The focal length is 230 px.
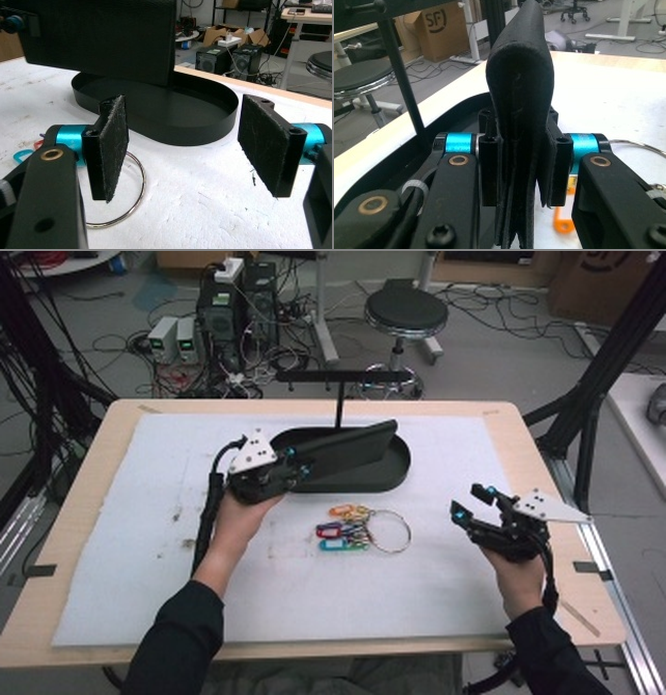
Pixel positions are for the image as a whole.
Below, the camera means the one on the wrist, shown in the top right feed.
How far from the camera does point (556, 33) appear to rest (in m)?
1.88

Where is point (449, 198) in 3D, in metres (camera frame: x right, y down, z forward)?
(-0.012, 0.018, 0.057)

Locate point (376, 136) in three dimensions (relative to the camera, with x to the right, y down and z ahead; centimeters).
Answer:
(-20.7, 2.1, 38.4)

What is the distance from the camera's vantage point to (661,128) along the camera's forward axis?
11.69 inches

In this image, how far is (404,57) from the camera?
2.51 meters

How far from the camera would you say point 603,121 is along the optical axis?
321 millimetres

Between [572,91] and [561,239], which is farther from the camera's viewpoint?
[572,91]

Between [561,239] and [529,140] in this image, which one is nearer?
[529,140]

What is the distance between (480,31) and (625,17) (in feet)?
4.62

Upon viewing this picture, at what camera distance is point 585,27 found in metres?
2.83

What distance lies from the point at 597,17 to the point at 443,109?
11.041ft

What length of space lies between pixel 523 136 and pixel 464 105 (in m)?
0.28

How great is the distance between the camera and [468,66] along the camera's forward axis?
88.91 inches

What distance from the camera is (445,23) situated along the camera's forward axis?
2337 mm

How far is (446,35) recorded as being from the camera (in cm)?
239.5

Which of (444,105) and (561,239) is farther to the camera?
(444,105)

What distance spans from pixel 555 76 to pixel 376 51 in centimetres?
245.5
